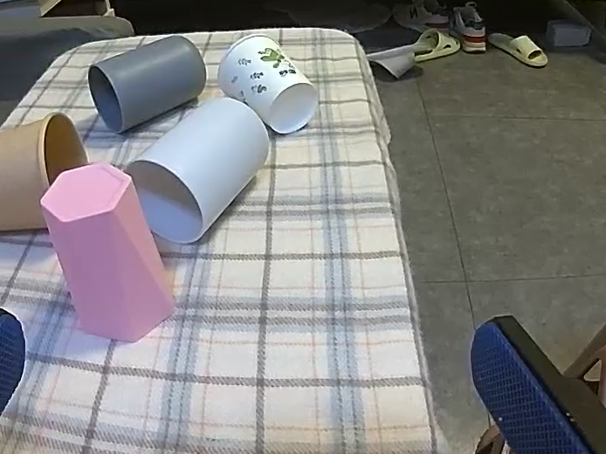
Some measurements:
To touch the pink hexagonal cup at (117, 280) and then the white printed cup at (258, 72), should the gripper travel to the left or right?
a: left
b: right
b
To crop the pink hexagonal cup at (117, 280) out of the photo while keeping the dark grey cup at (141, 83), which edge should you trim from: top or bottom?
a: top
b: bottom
b
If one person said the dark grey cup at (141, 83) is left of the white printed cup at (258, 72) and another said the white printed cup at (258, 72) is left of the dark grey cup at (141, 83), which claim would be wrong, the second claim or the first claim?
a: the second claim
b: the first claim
a
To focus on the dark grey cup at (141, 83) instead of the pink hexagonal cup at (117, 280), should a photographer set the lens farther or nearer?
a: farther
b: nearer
a
